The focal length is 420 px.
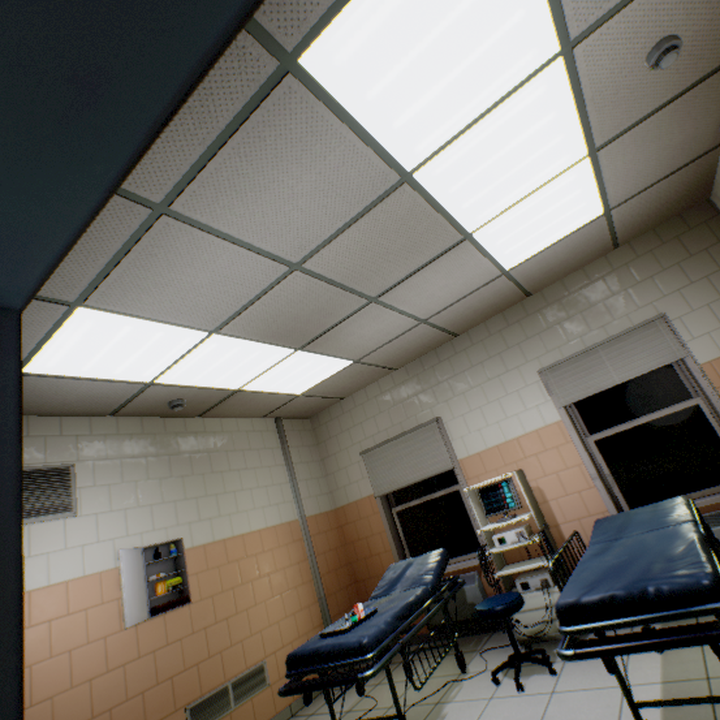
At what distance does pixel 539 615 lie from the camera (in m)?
3.86

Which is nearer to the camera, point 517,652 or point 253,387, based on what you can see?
point 517,652

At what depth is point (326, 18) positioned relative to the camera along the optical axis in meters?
1.63

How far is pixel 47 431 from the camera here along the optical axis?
3.89 metres

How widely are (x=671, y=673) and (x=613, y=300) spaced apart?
3.27 m

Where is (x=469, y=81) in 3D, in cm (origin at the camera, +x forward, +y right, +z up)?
(205, 55, 140)

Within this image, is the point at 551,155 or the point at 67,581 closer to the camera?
the point at 551,155

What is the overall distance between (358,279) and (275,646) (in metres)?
4.06

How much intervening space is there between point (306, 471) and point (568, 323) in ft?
13.3

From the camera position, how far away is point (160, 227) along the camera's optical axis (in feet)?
7.62

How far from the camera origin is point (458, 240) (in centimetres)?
334

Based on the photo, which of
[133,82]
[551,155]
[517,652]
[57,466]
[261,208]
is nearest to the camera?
[133,82]

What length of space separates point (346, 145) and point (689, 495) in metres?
4.41

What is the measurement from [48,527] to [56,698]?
121 cm

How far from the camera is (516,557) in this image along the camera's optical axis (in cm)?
469

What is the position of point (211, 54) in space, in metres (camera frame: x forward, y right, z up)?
(0.52, -0.18, 0.38)

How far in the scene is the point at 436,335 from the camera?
5.13 meters

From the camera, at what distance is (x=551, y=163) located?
9.24ft

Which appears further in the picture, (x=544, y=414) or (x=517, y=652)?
(x=544, y=414)

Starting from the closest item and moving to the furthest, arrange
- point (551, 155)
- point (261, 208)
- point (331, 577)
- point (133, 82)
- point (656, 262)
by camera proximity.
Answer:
point (133, 82) → point (261, 208) → point (551, 155) → point (656, 262) → point (331, 577)

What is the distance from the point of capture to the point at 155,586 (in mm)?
3901

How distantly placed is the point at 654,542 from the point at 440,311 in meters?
2.73

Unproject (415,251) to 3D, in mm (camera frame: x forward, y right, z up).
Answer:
(3309, 454, 867)
